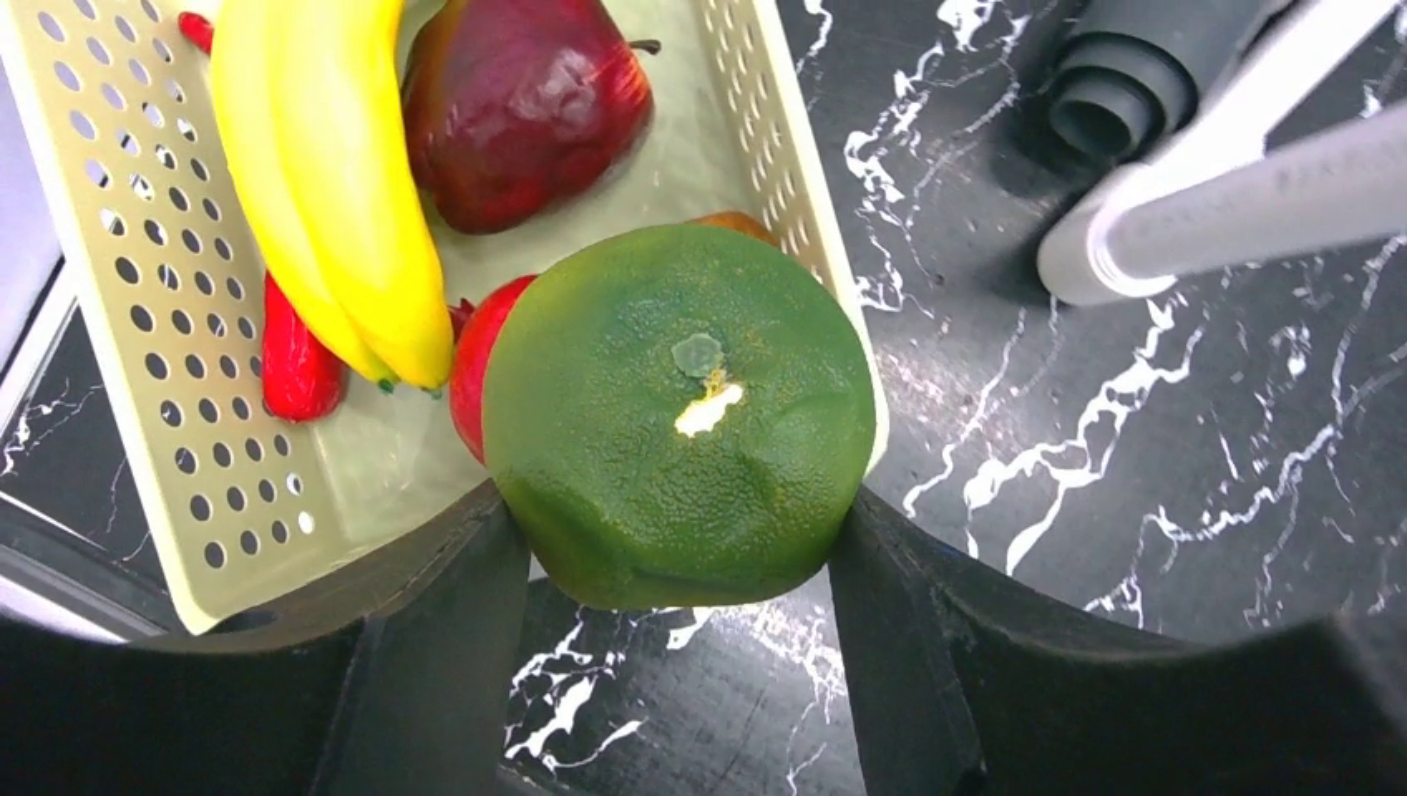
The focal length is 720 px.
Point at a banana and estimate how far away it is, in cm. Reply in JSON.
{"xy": [334, 90], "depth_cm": 19.5}
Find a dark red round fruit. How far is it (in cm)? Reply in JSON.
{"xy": [467, 368], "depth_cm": 22.1}
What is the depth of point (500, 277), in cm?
27.6
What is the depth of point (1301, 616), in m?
0.282
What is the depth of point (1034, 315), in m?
0.280
